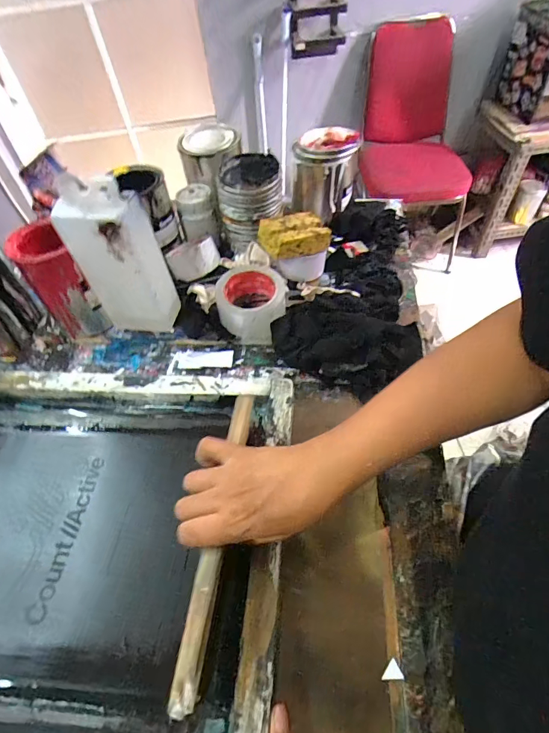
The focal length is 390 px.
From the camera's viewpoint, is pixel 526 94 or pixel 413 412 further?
pixel 526 94

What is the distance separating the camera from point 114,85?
6.355ft

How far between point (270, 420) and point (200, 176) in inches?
17.93

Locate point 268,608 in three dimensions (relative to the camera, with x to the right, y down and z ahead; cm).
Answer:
(-0.6, 22.1, 35.4)

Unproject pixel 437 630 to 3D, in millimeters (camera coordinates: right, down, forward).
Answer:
(151, 244, 359)

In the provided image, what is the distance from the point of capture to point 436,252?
6.593 ft

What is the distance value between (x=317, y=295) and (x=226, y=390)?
20.0 centimetres

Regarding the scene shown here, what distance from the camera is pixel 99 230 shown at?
47.6cm

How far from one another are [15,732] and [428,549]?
0.409m

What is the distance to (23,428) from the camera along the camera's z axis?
53.1 cm

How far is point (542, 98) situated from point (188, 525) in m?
2.039

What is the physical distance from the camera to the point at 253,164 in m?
0.649

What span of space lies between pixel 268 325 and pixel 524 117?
1.730 meters

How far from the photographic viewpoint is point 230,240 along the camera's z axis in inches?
27.12

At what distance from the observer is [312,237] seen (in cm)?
60.3

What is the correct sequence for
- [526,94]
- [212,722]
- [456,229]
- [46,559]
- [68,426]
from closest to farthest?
1. [212,722]
2. [46,559]
3. [68,426]
4. [526,94]
5. [456,229]

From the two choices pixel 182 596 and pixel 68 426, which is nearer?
pixel 182 596

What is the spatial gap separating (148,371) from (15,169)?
1.875 m

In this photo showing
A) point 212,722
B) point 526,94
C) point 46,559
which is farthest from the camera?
point 526,94

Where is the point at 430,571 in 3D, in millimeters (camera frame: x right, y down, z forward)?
(157, 206, 391)

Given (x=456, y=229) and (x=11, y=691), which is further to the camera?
(x=456, y=229)

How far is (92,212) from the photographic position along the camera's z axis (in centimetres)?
46.6

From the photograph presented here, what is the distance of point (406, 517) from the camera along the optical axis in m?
0.424
